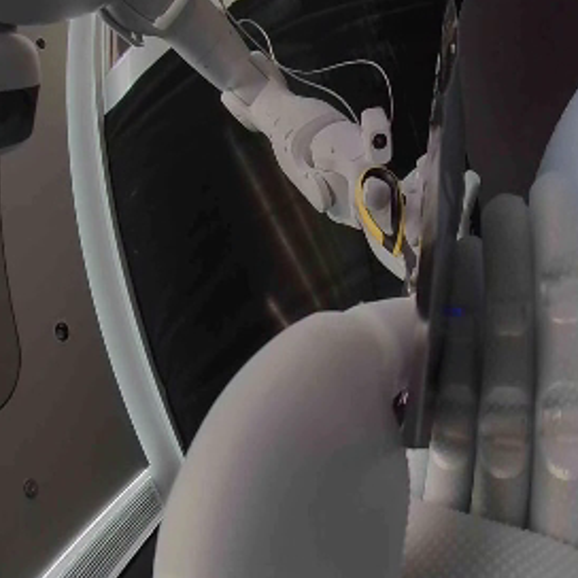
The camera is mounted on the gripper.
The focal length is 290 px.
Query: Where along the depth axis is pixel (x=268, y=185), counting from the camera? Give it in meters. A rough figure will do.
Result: 1.23
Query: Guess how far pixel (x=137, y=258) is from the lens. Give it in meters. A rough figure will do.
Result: 1.36
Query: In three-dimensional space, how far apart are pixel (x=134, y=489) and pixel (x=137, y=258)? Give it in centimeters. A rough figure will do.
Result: 86
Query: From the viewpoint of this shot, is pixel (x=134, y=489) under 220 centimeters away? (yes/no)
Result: yes
